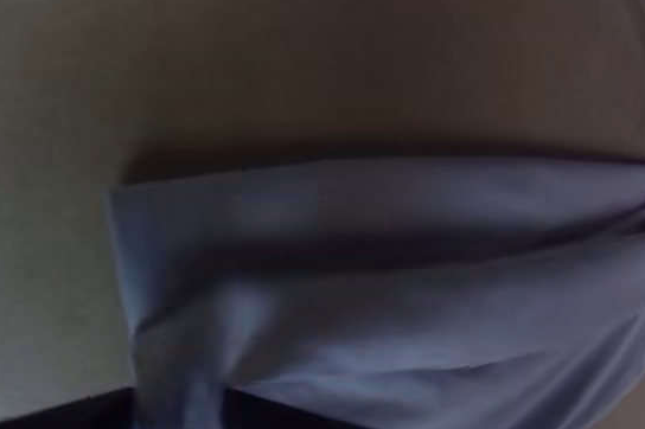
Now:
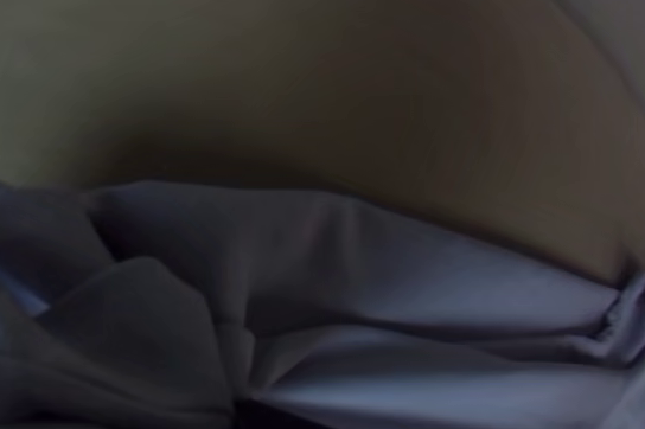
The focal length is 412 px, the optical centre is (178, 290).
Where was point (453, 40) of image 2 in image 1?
out of view
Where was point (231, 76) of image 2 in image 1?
out of view
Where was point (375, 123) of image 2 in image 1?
out of view
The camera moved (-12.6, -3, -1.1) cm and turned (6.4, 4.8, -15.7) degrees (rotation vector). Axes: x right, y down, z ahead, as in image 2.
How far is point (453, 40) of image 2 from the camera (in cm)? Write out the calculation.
Same point in image 1: out of view, so can't triangulate
Estimated depth ≈ 13.0 cm
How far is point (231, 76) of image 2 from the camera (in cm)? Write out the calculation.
Same point in image 1: out of view, so can't triangulate
Estimated depth ≈ 12.0 cm
